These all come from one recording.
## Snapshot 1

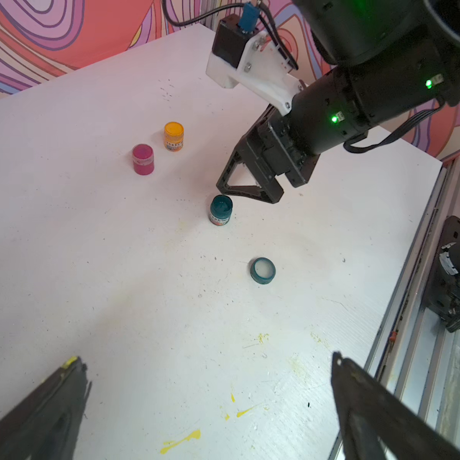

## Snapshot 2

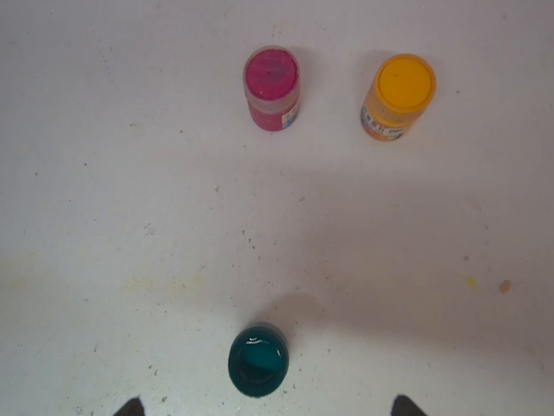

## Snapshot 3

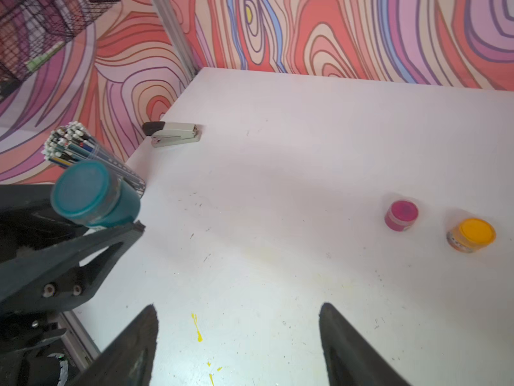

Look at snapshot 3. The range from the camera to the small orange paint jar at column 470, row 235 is 26.5cm.
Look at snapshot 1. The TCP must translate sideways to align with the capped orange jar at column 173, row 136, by 5.5cm left.
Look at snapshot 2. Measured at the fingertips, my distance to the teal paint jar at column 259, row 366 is 6.2cm.
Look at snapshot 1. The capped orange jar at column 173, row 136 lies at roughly 43.3cm from the camera.
